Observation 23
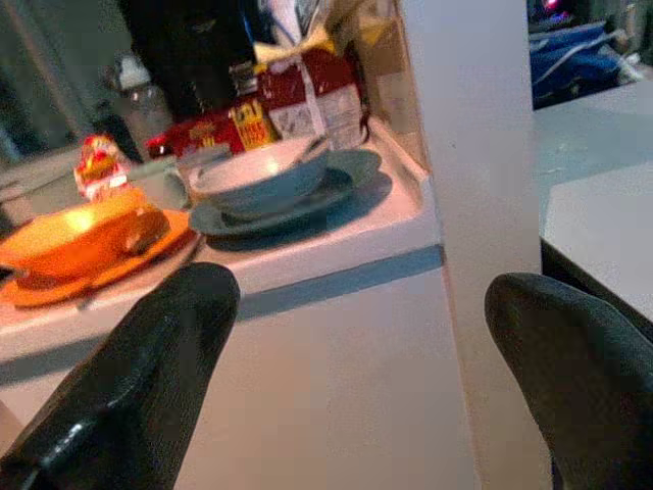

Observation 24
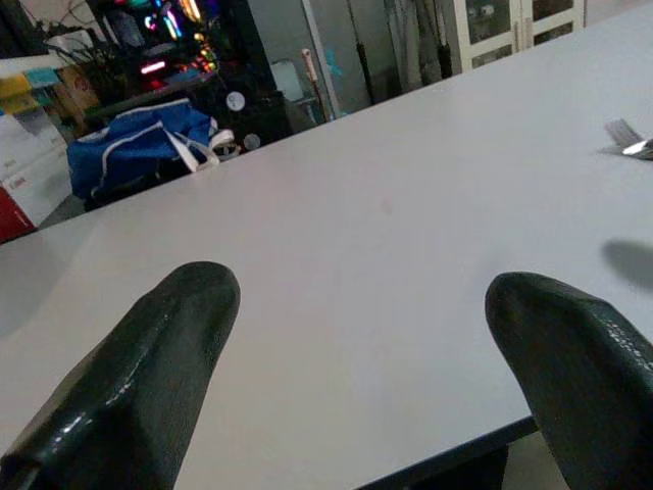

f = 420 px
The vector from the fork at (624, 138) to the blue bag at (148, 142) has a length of 77 cm.
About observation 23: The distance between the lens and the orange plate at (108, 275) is 45 cm.
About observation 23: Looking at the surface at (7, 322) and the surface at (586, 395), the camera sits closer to the surface at (586, 395).
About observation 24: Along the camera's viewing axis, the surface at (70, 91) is 106 cm out.
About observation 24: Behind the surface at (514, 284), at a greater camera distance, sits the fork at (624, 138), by 30 cm.
